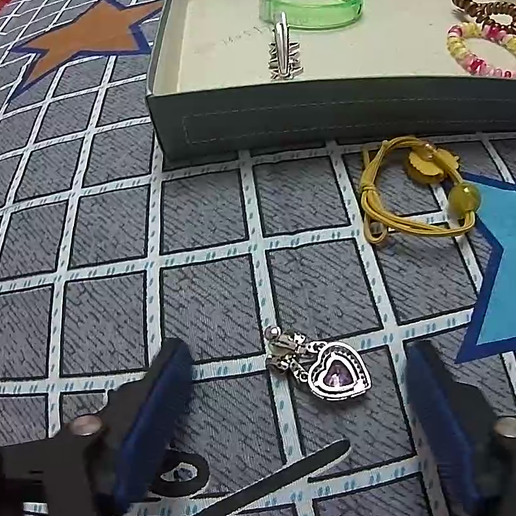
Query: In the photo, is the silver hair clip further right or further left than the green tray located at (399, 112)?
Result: left
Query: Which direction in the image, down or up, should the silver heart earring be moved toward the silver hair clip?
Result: up
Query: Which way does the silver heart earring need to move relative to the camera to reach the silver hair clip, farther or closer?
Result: farther
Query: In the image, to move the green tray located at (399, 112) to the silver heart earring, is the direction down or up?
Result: down
